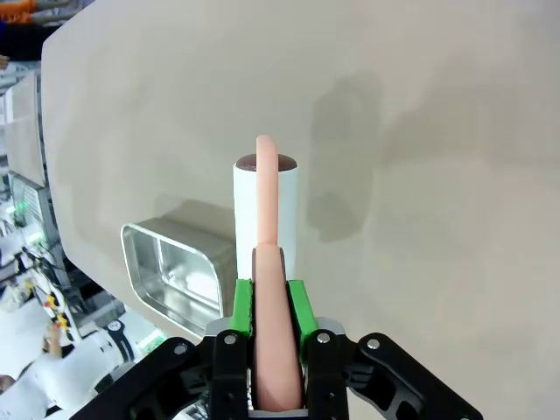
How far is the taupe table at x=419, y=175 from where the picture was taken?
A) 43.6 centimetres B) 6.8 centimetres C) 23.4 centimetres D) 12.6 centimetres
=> C) 23.4 centimetres
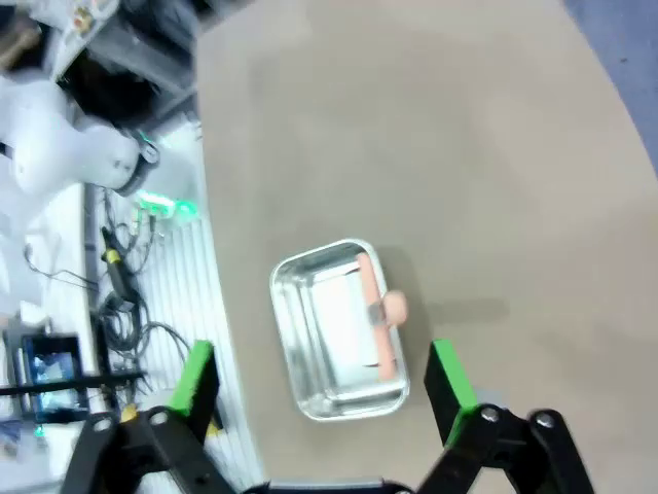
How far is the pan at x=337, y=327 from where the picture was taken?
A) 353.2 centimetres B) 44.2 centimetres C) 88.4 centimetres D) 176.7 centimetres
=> B) 44.2 centimetres
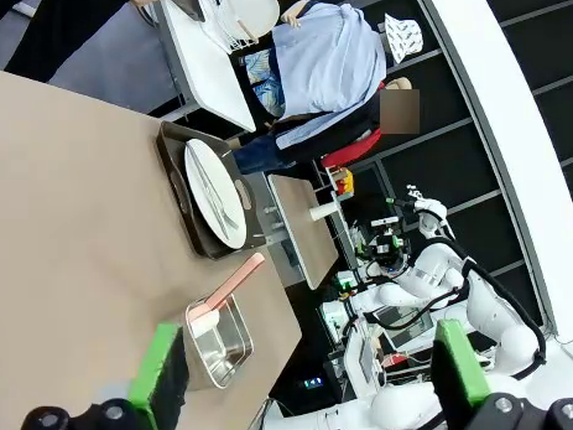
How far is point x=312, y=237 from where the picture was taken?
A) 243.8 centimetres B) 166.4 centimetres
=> A) 243.8 centimetres
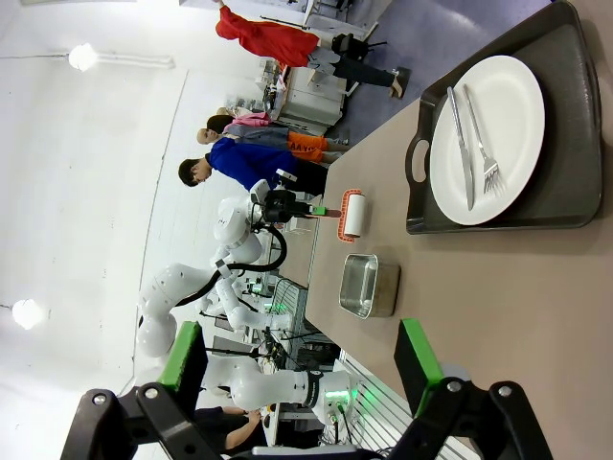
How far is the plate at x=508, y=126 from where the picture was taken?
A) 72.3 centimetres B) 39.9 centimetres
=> B) 39.9 centimetres
